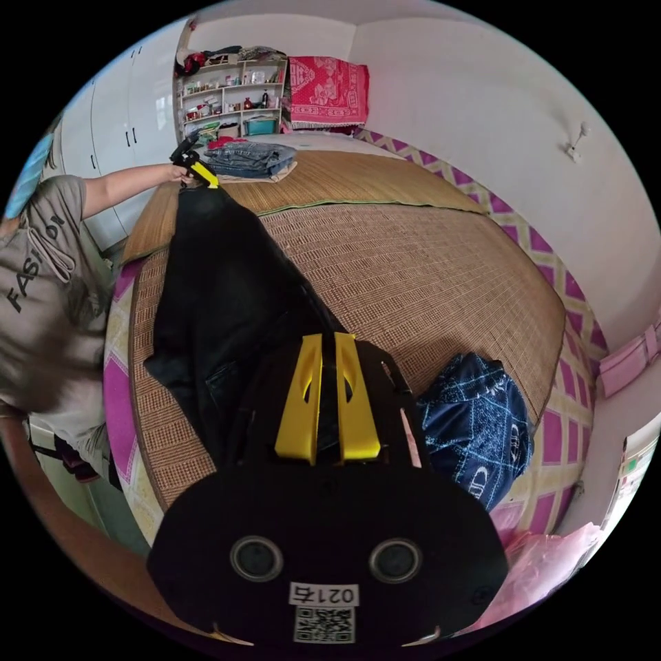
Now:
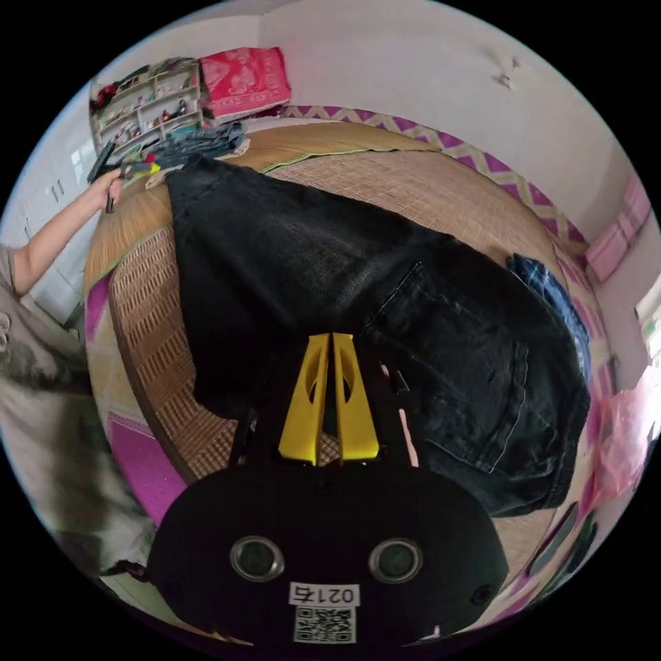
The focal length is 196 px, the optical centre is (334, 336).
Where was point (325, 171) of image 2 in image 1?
[325, 223]
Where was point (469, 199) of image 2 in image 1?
[472, 277]
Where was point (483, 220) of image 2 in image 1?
[466, 305]
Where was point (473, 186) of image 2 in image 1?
[493, 263]
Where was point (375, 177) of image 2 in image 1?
[368, 239]
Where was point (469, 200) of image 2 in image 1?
[470, 279]
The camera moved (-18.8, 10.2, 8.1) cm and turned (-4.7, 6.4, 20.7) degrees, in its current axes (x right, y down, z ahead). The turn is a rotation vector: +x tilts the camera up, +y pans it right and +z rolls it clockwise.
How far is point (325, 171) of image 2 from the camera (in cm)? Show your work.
In image 1: (325, 223)
Lens distortion: too large to triangulate
Estimated depth ≈ 42.1 cm
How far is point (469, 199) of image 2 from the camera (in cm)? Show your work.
In image 1: (472, 277)
Lens distortion: too large to triangulate
Estimated depth ≈ 50.8 cm
